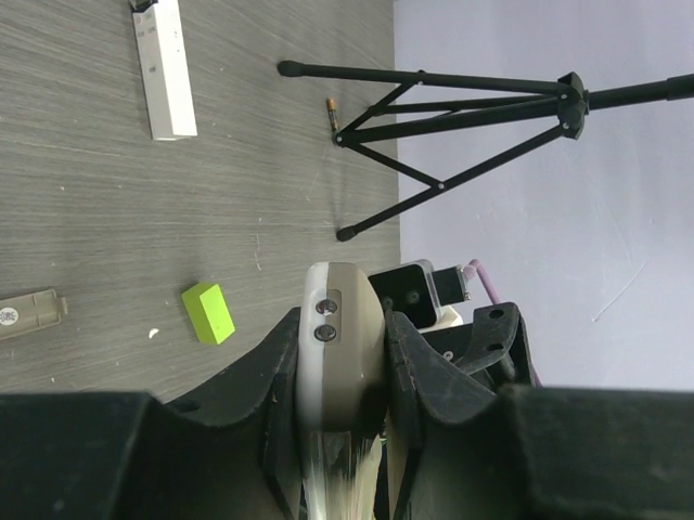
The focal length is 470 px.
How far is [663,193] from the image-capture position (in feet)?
2.203

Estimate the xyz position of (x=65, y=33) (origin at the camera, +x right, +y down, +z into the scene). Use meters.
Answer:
(-0.198, -0.160, 0.328)

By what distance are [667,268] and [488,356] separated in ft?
2.046

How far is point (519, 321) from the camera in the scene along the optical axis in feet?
0.774

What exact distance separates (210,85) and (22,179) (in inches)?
7.91

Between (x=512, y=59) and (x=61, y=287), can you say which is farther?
(x=512, y=59)

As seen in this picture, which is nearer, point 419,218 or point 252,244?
point 252,244

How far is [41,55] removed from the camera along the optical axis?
1.033 ft

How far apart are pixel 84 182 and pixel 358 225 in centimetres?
35.7

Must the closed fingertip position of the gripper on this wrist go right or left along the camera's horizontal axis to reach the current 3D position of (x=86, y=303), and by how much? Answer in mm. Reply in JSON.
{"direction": "left", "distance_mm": 186}

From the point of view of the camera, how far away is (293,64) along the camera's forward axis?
0.536 m

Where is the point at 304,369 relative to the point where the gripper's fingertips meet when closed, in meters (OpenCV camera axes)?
(-0.008, 0.006, -0.046)

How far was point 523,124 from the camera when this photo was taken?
0.747 meters

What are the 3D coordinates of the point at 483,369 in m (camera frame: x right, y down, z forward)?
(0.059, 0.048, 0.202)

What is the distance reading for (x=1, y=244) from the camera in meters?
0.292

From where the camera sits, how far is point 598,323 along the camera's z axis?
720mm

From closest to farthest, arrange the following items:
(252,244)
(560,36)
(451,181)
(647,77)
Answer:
(252,244), (451,181), (647,77), (560,36)

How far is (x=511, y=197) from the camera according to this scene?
2.516 feet

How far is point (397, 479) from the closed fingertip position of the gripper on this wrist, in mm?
63

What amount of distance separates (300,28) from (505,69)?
37.3 centimetres

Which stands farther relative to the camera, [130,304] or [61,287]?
[130,304]

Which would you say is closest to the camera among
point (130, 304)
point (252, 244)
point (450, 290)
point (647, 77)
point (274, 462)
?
point (274, 462)

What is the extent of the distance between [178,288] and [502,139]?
583 millimetres

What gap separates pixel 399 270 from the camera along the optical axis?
11.64 inches

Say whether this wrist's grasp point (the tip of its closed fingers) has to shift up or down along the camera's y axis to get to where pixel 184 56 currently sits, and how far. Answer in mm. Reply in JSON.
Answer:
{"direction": "up", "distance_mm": 185}

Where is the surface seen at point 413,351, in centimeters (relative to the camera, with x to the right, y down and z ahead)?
(1.5, 2.1, 10.6)

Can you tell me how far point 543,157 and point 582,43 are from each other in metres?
0.181
